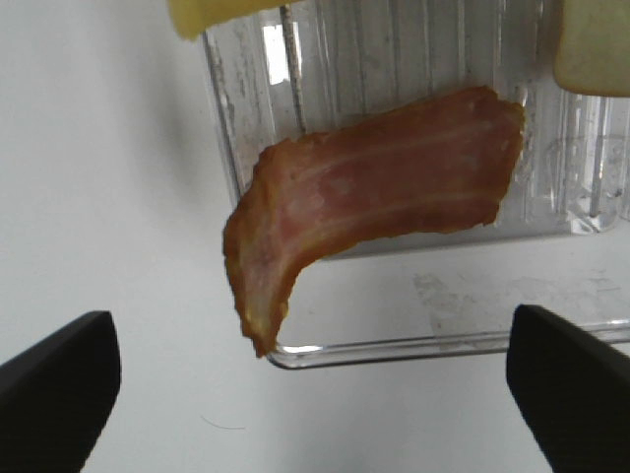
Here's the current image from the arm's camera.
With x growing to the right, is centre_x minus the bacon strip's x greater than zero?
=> no
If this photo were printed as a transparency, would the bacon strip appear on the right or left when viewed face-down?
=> left
